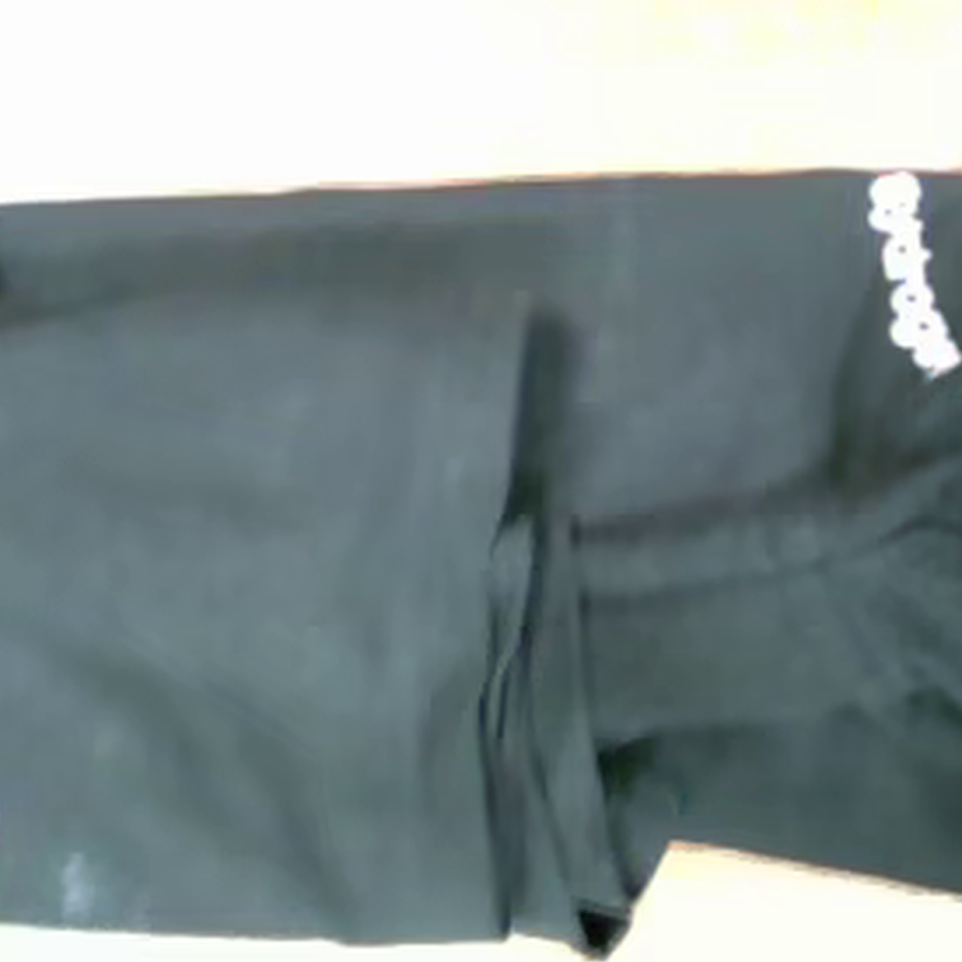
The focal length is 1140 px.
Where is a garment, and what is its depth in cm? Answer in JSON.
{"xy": [446, 540], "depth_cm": 24.5}
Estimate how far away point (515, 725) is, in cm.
25.0
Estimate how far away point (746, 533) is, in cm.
26.5
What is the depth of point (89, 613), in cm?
23.7
